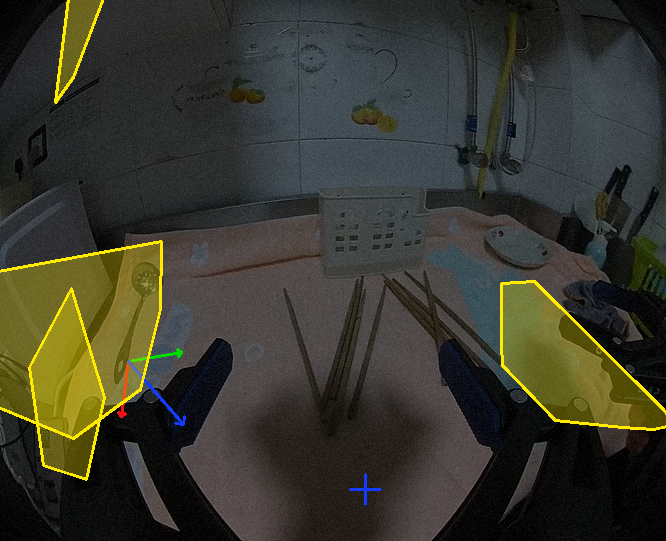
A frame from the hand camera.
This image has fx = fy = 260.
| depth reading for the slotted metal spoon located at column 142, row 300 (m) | 0.37 |
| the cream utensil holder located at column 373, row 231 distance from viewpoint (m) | 0.41 |
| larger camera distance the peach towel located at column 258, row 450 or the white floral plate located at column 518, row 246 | white floral plate |
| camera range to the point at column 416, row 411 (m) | 0.22 |
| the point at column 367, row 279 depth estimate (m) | 0.43 |
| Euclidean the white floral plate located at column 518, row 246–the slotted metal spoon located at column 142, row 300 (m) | 0.84 |
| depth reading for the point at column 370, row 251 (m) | 0.42 |
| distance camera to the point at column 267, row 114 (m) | 0.38 |
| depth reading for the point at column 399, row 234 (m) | 0.42 |
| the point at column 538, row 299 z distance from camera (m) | 0.37 |
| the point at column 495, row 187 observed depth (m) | 0.59 |
